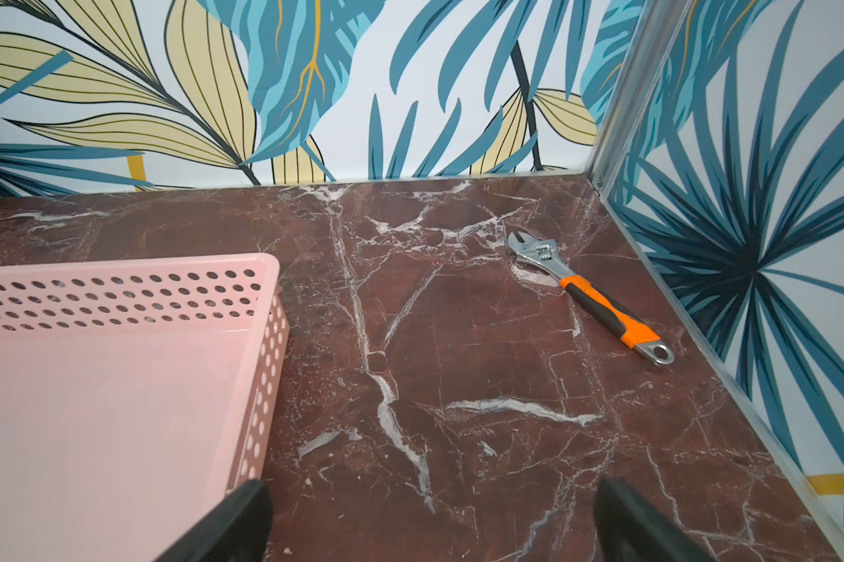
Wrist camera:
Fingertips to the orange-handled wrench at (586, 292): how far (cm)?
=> 31.4 cm.
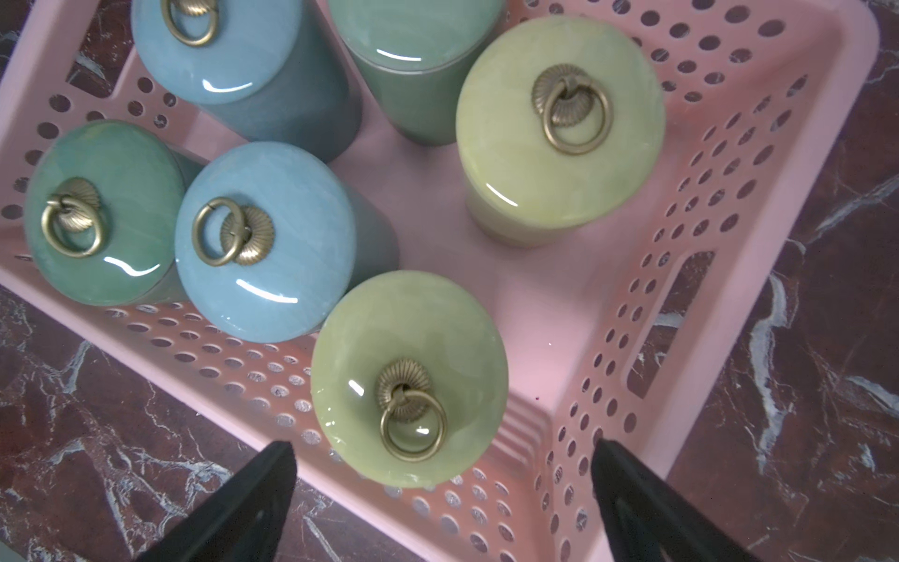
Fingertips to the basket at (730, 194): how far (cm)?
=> 16.0 cm.
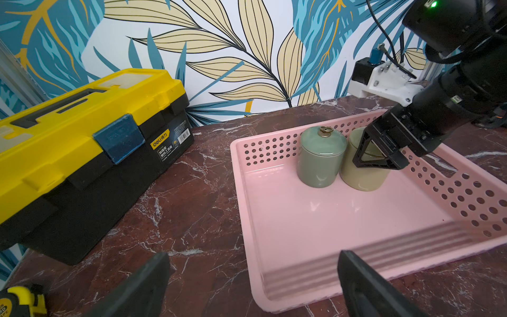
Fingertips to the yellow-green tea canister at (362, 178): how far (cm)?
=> 29.5 cm.
